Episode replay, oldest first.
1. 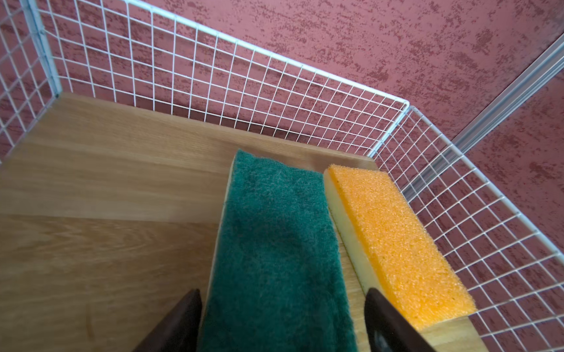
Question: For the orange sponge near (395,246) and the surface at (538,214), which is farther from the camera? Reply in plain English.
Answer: The surface at (538,214), by depth.

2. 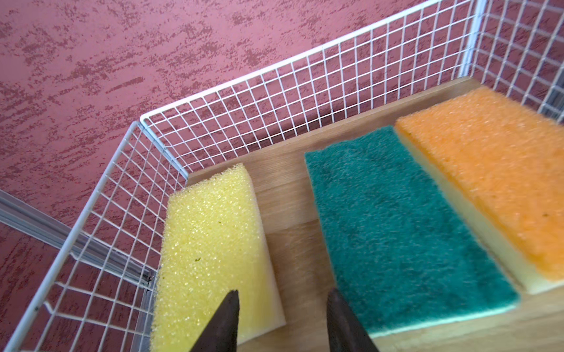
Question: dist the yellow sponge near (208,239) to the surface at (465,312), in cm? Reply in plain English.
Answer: About 13.5 cm, straight-line.

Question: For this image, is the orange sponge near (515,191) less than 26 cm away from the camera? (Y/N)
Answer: Y

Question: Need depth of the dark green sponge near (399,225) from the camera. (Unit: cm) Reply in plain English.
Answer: Depth: 11.7 cm.

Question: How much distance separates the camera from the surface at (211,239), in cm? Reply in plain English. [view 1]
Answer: About 12.7 cm.

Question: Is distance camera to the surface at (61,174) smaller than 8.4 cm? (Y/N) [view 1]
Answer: N

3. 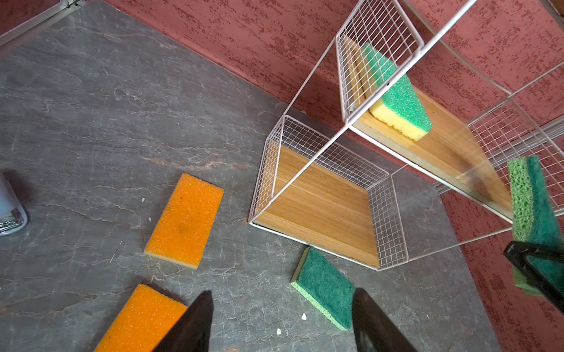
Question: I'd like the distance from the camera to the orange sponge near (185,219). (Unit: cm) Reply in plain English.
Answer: It's 30.8 cm away.

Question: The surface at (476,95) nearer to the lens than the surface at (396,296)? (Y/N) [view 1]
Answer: N

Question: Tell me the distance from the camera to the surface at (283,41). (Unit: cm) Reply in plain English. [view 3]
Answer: I'd say 51.7 cm.

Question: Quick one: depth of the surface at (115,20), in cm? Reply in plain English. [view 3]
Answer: Somewhere near 44.8 cm.

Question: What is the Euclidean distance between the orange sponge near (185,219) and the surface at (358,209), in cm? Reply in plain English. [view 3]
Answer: About 38.2 cm apart.

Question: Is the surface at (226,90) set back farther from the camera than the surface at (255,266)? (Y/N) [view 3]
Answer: Y

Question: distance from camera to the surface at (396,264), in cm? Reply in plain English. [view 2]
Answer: 10.7 cm or so.

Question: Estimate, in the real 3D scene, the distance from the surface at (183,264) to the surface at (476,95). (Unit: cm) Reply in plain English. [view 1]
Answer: 62.9 cm or so.

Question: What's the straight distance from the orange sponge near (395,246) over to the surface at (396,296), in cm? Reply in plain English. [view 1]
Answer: Best guess: 3.5 cm.

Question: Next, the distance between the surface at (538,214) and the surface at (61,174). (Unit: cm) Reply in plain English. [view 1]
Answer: Best guess: 72.9 cm.

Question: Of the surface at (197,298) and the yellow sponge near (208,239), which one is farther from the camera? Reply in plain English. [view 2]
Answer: Farther: the yellow sponge near (208,239)

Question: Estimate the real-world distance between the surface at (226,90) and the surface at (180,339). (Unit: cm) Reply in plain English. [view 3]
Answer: My estimate is 50.9 cm.

